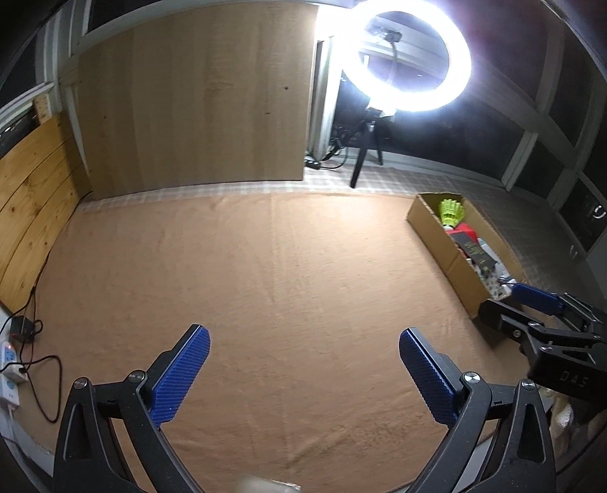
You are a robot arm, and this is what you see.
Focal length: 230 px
In this photo, does the spot at pixel 245,418 lie less than 37 centimetres from the point the shot was taken from? Answer yes or no. Yes
In this photo, does the spot at pixel 247,209 lie less than 61 centimetres from the point the shot was taken from? Answer yes or no. Yes
In this photo, does the spot at pixel 432,134 lie less than 40 centimetres from the point the shot was taken from? Answer yes or no. No
In this photo, does the spot at pixel 167,179 lie less than 67 centimetres from the point the shot was taken from? Answer yes or no. Yes
In this photo, does the spot at pixel 357,452 lie less than 9 centimetres from the point the shot was taken from? Answer yes or no. No
